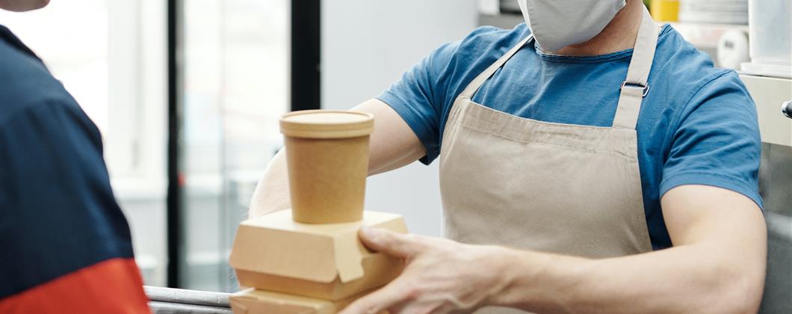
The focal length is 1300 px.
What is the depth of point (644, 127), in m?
1.664
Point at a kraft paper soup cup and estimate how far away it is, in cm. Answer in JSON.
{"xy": [327, 164], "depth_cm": 135.1}
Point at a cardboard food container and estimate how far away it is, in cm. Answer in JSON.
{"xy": [313, 256], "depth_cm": 133.7}
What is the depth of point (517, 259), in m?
1.436
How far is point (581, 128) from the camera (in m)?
1.708
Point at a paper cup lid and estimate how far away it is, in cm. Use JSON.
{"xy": [326, 123], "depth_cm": 133.4}
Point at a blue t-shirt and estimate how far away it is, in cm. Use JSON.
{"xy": [586, 93], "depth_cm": 173.9}
